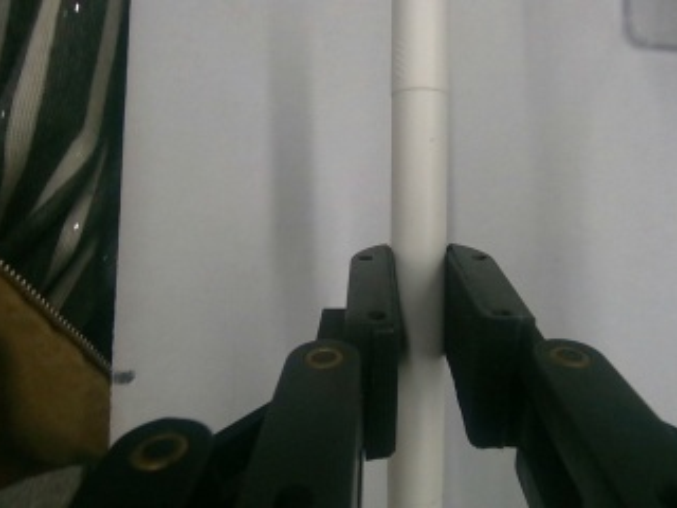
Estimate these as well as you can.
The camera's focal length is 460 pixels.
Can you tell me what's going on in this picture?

A dark two-fingered gripper is holding a slim white pen-like stick over a pale surface, with striped fabric and something brown with a zipper at the left.

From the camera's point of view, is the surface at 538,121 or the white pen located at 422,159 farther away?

surface at 538,121

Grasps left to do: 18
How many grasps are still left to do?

18 grasps

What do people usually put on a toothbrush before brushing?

Toothpaste

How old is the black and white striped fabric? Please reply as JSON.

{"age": null, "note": "can't tell from the photo"}

